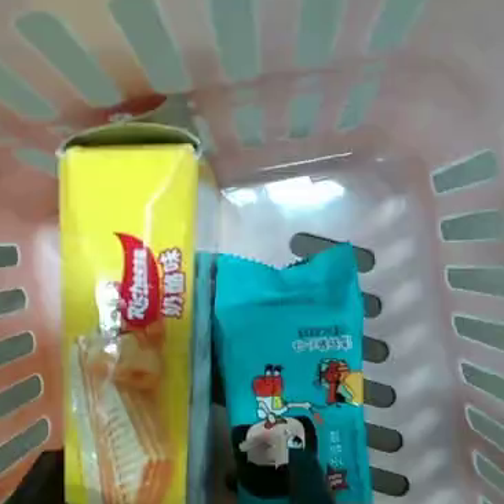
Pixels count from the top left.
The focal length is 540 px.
> If the arm carries something sideways from the teal packet seen at (x=299, y=346) to the upright yellow-orange pack seen at (x=130, y=360), which direction does it move across the picture, left or right?
left
> If this photo were flipped horizontally, which side of the teal packet seen at (x=299, y=346) would the upright yellow-orange pack seen at (x=130, y=360) appear on, right or left?
right
